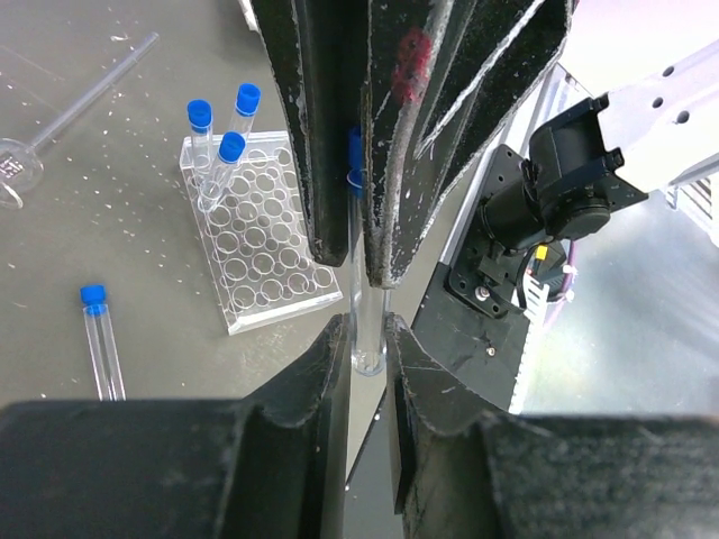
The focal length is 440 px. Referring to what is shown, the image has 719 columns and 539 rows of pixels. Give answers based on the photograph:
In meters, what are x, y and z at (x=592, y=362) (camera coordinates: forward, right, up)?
(0.454, 0.237, -0.096)

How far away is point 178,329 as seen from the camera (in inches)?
11.22

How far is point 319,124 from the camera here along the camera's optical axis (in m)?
0.09

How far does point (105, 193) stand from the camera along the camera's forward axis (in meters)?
0.29

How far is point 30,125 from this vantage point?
280 millimetres

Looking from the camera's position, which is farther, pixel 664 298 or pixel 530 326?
pixel 664 298

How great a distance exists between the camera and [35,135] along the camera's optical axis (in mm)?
279

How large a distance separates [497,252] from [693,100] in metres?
0.19

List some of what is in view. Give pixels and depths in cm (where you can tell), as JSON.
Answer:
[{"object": "rack", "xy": [261, 238], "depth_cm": 29.7}, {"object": "thin glass rod", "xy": [90, 96]}]

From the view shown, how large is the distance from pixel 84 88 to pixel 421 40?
0.32 m

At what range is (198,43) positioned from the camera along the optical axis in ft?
1.16

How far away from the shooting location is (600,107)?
308 mm

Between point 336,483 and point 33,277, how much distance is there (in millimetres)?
259

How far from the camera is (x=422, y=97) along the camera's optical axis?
0.08 m

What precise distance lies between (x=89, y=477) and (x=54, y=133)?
1.085 ft

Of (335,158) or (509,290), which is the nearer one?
(335,158)

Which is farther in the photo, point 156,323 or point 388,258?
point 156,323

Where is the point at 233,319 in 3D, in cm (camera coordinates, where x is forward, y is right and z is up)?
(30.0, -9.1, -3.4)
